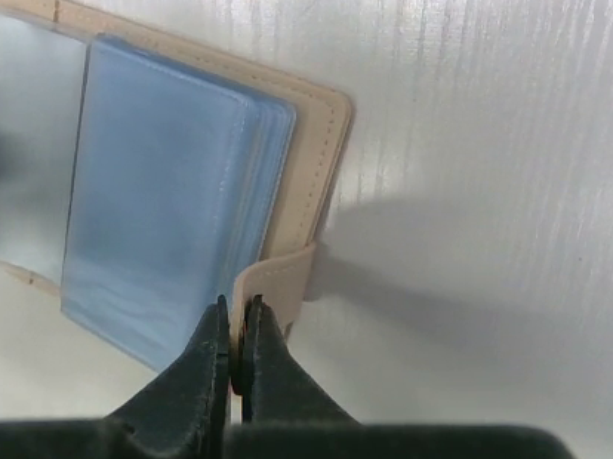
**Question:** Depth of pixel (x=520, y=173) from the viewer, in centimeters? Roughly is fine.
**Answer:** 14 centimeters.

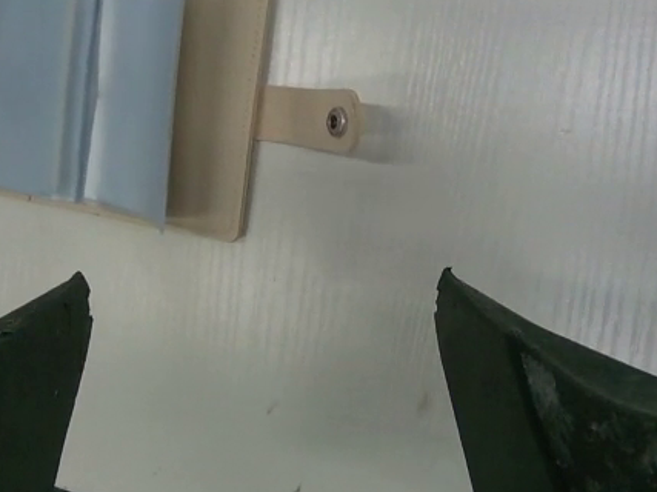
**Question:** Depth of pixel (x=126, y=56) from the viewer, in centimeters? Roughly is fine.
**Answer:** 24 centimeters.

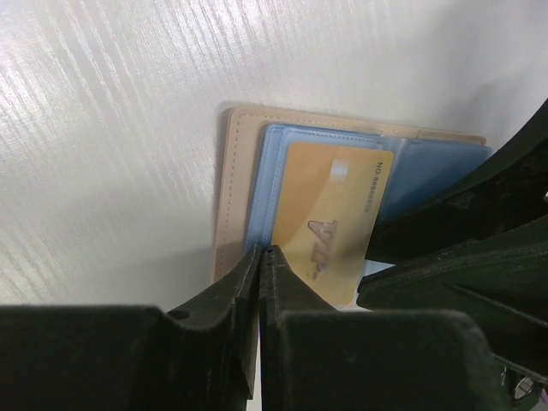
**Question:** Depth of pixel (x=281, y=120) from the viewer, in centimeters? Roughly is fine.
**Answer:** 14 centimeters.

